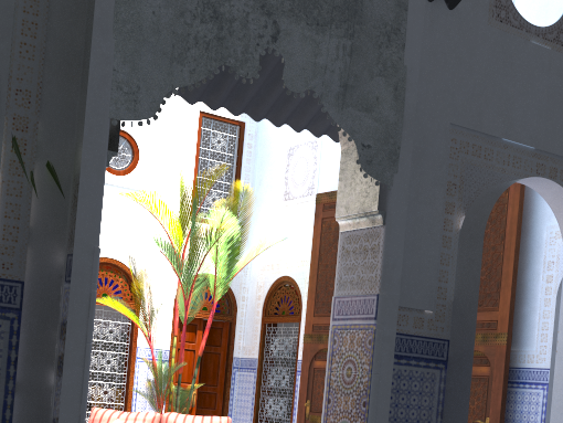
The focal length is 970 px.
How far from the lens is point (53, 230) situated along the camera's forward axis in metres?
3.18

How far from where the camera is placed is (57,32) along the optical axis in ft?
10.7

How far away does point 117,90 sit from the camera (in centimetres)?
304

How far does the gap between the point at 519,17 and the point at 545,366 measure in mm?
2246

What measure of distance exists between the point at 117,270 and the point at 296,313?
1.56 metres

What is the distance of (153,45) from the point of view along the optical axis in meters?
3.11

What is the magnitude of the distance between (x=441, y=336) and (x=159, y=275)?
475cm

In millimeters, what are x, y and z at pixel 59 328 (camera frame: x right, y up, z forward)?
(-728, -380, 3143)

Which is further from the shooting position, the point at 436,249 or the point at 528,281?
the point at 528,281

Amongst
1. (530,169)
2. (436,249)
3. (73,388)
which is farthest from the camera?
(530,169)

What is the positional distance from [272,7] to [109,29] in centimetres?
60

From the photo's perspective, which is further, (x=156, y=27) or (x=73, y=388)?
(x=156, y=27)

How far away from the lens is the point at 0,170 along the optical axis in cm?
310

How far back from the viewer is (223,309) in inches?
345

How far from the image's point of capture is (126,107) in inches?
120

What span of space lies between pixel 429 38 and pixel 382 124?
2.31ft

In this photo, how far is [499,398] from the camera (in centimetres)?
582

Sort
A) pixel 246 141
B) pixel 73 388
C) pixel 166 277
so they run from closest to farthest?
pixel 73 388 < pixel 166 277 < pixel 246 141

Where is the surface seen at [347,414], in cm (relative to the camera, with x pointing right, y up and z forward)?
(25, -75, 353)

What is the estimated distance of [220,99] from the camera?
171 inches

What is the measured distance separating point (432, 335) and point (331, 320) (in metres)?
0.51

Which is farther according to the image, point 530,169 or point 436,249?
point 530,169

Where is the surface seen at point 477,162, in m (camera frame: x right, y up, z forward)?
(0.83, 0.20, 4.21)
